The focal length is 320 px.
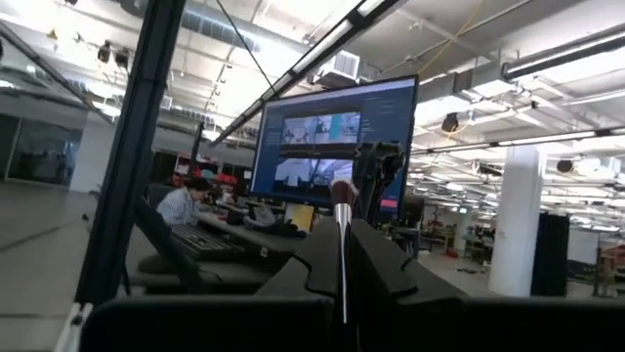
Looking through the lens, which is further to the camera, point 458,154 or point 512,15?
point 458,154

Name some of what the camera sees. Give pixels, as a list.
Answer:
- shaft [344,279]
- thin brush [341,199]

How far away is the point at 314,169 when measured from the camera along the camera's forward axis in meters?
1.104

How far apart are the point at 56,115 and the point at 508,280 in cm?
731.0

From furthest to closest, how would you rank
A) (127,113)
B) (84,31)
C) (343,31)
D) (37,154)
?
(37,154) → (84,31) → (343,31) → (127,113)

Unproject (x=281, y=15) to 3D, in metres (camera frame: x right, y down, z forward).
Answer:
(-0.332, -1.741, 3.406)

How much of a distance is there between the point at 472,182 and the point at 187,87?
4842 millimetres

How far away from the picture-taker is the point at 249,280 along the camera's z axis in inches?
29.33

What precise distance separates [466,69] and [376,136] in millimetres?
3412

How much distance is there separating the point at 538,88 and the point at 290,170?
12.694 feet

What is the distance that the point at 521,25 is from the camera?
115.91 inches

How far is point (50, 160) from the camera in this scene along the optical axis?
472.0 centimetres

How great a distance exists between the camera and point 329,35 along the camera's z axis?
241.1cm

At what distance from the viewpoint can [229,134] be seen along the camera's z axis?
515.6cm

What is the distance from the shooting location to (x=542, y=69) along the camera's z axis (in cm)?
308.7

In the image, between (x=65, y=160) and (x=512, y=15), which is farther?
(x=65, y=160)

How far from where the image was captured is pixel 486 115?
14.613 ft

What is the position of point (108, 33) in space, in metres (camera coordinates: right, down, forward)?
(-2.685, -1.886, 4.147)
